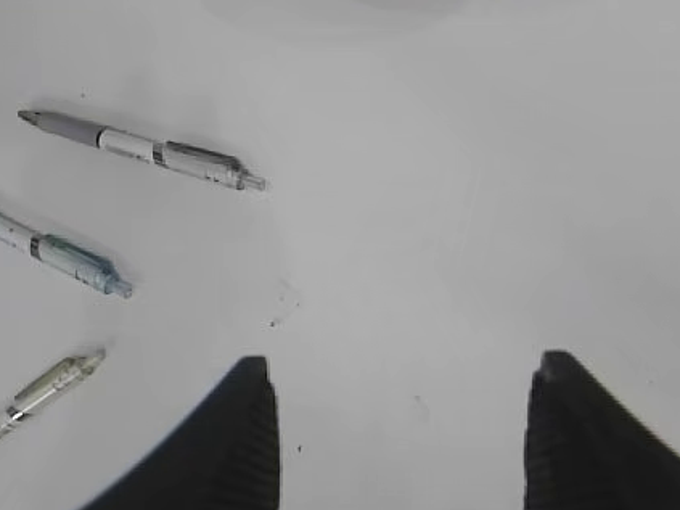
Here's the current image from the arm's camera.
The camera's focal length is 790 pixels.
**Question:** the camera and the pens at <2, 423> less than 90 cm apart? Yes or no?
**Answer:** Yes.

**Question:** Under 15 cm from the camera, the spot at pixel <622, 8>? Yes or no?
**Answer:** No.

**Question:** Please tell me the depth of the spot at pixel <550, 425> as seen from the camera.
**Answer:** That's 10.2 cm.

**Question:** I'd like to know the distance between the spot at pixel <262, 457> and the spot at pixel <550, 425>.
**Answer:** Somewhere around 3.8 cm.

